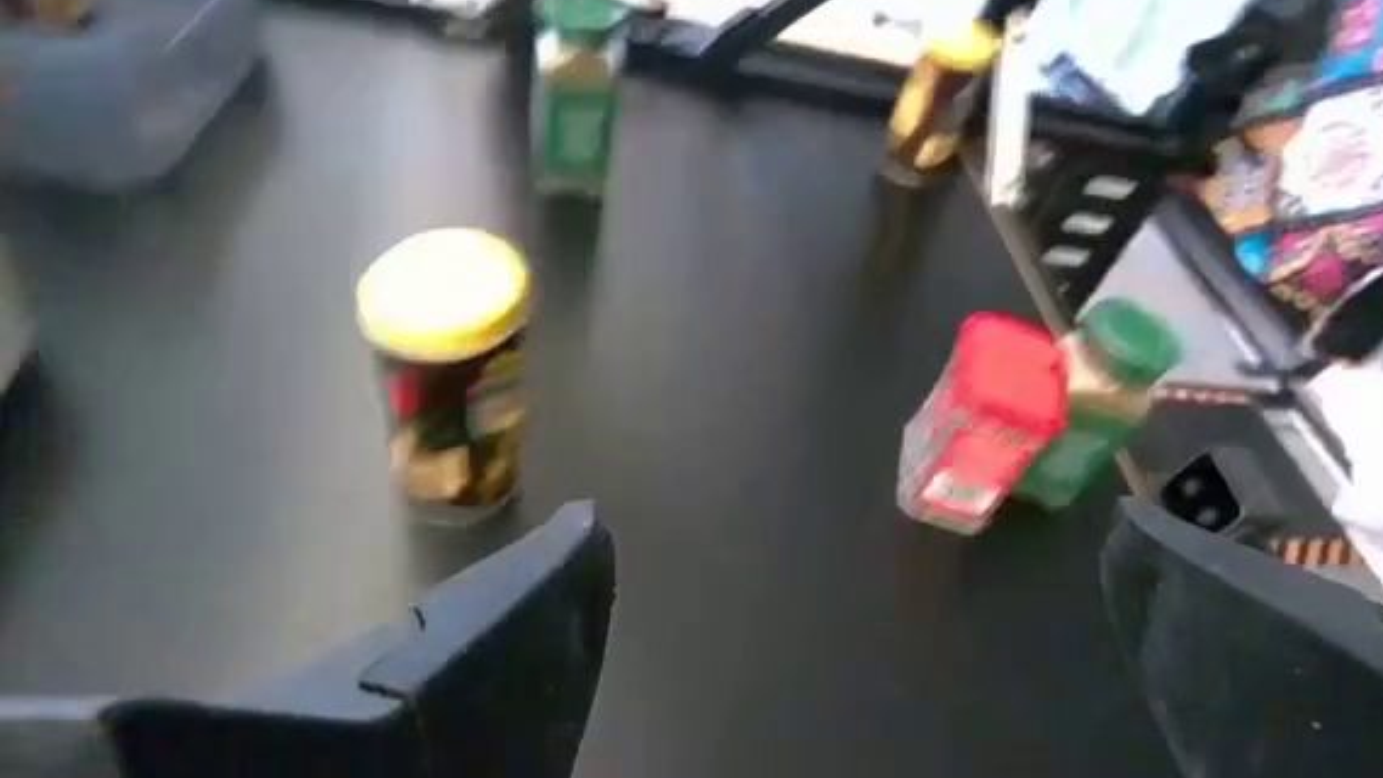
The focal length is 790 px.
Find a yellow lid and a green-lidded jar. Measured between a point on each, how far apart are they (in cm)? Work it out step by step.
Yellow lid: at (446, 285), depth ≈ 24.7 cm
Green-lidded jar: at (1121, 348), depth ≈ 33.9 cm
Offset in the image plane ≈ 25.2 cm
Depth offset = 33.9 - 24.7 = 9.2 cm
Straight-line distance = √(offset in the image plane² + depth offset²) = √(25.2² + 9.2²) = 26.8 cm
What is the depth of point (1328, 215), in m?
1.965
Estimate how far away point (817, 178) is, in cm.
55.9
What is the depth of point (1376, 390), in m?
1.820
